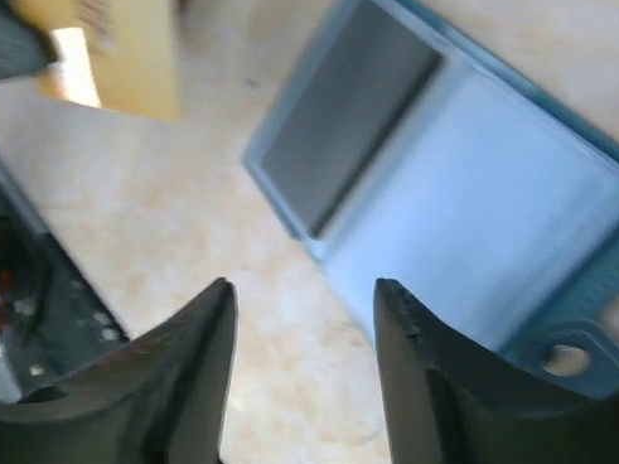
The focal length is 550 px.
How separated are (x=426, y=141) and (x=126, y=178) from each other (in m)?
0.23

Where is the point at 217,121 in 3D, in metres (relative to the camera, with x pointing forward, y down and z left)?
(0.287, -0.058, 0.048)

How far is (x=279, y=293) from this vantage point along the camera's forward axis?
0.797ft

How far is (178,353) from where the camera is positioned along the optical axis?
0.09 metres

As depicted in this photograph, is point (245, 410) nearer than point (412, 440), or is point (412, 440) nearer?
point (412, 440)

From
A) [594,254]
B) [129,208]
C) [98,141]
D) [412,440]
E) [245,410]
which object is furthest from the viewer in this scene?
[98,141]

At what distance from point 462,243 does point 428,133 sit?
4.0 centimetres

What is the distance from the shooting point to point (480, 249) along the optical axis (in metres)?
0.17

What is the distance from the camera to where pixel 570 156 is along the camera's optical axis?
0.15 meters

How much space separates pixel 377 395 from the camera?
0.20 metres

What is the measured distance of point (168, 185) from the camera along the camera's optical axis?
31.6 centimetres

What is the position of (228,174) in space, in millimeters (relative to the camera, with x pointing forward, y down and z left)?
(276, -29, 41)

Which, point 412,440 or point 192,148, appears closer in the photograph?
point 412,440

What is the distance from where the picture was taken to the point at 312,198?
0.724 feet

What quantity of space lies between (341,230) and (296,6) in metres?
0.11

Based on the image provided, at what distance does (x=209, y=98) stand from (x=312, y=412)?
0.17 meters

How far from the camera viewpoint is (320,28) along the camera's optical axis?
23.7cm

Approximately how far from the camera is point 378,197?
0.20m

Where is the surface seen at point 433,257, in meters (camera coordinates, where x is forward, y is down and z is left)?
(0.178, 0.008, -0.041)

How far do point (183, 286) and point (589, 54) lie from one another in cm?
22.1

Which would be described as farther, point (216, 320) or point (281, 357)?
point (281, 357)

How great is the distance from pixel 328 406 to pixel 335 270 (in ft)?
0.18

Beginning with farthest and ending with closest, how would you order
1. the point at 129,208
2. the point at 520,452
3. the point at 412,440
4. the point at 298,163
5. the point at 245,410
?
the point at 129,208 → the point at 245,410 → the point at 298,163 → the point at 412,440 → the point at 520,452
